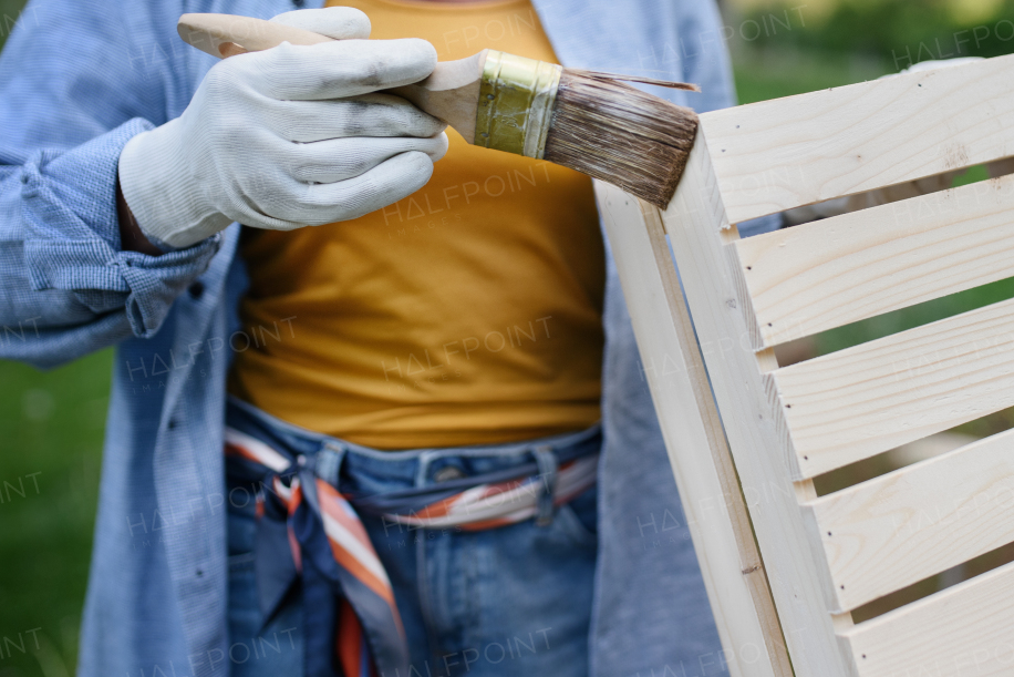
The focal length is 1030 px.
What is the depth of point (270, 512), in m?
0.71
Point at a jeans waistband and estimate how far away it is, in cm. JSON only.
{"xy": [402, 462], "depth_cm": 70.8}
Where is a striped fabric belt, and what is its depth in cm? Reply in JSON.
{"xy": [361, 581], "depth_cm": 69.2}
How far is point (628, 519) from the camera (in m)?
0.77
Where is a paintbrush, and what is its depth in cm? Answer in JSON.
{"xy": [518, 108], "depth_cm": 55.3}
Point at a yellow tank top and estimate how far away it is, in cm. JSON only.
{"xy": [437, 281], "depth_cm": 69.4}
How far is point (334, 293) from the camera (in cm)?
68.6
